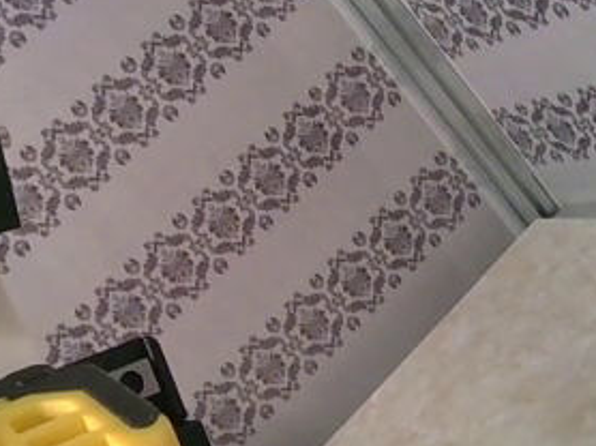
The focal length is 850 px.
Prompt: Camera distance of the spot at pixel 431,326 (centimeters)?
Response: About 84.0 centimeters.

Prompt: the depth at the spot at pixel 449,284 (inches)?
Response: About 33.5 inches.

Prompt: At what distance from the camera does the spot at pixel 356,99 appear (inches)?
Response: About 32.7 inches.

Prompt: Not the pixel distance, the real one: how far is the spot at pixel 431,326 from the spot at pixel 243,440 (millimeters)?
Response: About 215 millimeters.

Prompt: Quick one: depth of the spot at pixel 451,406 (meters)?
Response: About 0.673 meters.

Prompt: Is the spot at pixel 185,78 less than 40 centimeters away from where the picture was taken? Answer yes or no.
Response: No.

